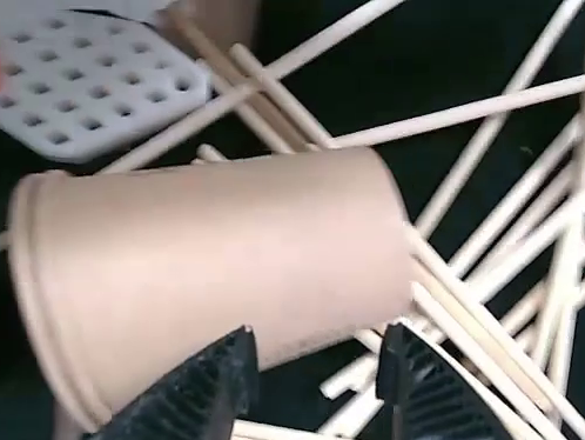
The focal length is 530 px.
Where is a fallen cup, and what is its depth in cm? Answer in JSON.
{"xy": [206, 259], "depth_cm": 12.9}
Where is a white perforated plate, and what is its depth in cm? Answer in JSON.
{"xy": [101, 81], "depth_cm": 16.3}
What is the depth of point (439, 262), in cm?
19.8
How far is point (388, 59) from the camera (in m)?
0.197
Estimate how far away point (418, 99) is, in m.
0.200
